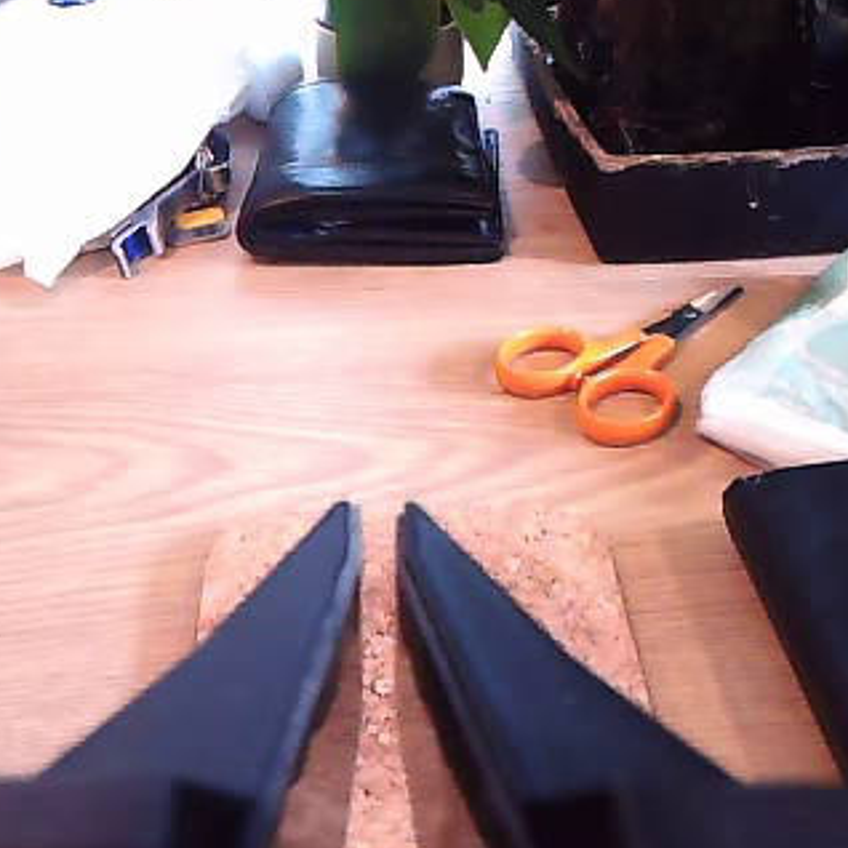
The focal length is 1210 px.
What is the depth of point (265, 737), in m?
0.083
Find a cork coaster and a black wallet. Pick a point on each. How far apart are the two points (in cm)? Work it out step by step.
Cork coaster: pixel (534, 550), depth: about 29.7 cm
Black wallet: pixel (356, 182), depth: about 42.6 cm
Difference in the image plane: about 11.0 cm
Depth difference = 42.6 - 29.7 = 12.9 cm
Distance = sqrt(difference in the image plane^2 + depth difference^2) = sqrt(11.0^2 + 12.9^2) = 17.0 cm
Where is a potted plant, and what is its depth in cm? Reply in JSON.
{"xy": [705, 92], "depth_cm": 46.5}
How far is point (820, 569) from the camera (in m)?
0.262
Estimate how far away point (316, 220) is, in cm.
42.4
